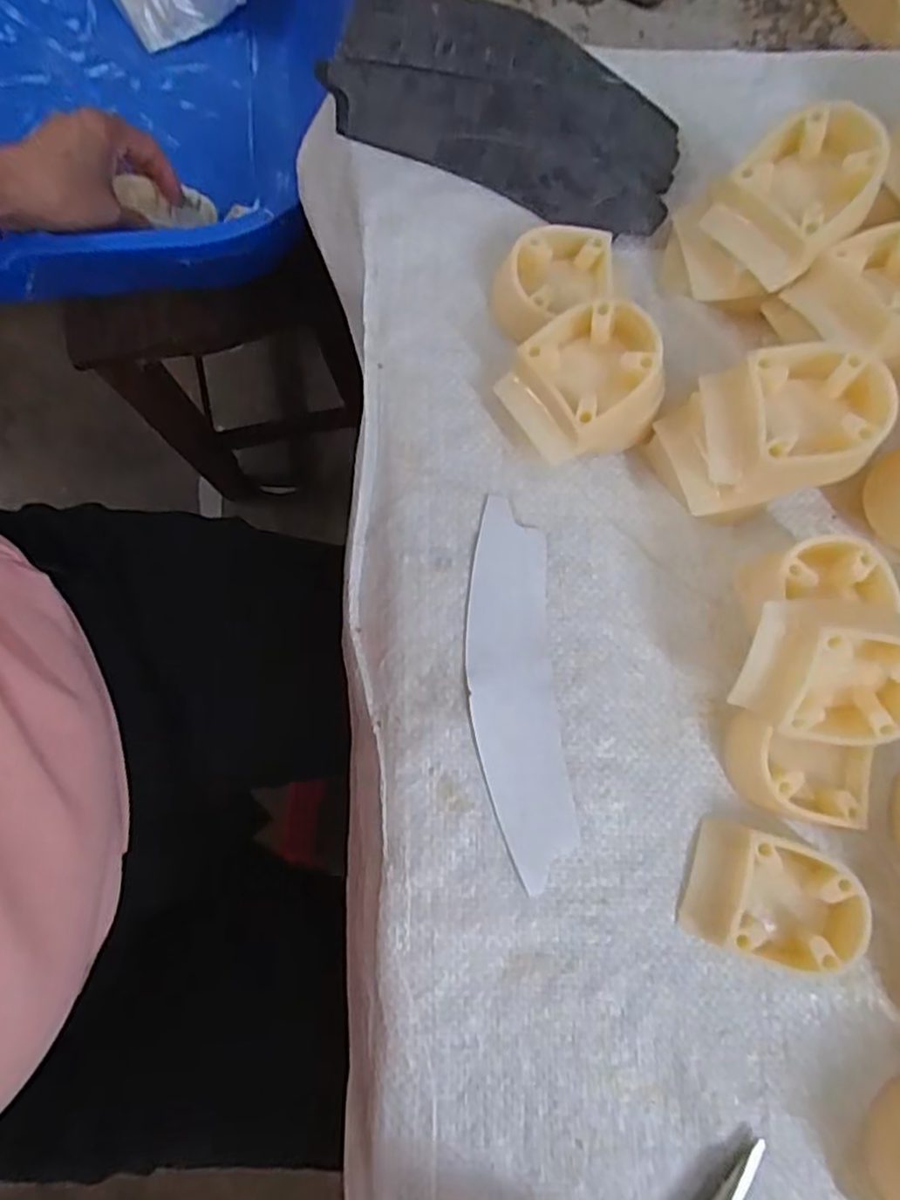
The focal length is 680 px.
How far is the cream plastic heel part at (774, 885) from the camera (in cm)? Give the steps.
Edge pixels: (686, 873), (871, 935)
True size: about 7.5 cm
Size in pixels = sqrt((871 - 686)^2 + (935 - 873)^2) = 195 px
Distance = focal length * true size / size in pixels = 680 * 7.5 / 195 = 26.2 cm
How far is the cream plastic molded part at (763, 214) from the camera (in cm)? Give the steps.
Edge pixels: (682, 293), (881, 122)
True size: about 11.0 cm
Size in pixels = sqrt((881 - 682)^2 + (293 - 122)^2) = 262 px
Distance = focal length * true size / size in pixels = 680 * 11.0 / 262 = 28.5 cm
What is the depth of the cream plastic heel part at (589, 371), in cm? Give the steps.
Edge pixels: (524, 434), (659, 332)
True size: about 6.9 cm
Size in pixels = sqrt((659 - 524)^2 + (434 - 332)^2) = 169 px
Distance = focal length * true size / size in pixels = 680 * 6.9 / 169 = 27.8 cm
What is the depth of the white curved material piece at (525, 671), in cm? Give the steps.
Edge pixels: (492, 494), (537, 896)
True size: about 16.5 cm
Size in pixels = sqrt((537 - 492)^2 + (896 - 494)^2) = 405 px
Distance = focal length * true size / size in pixels = 680 * 16.5 / 405 = 27.7 cm
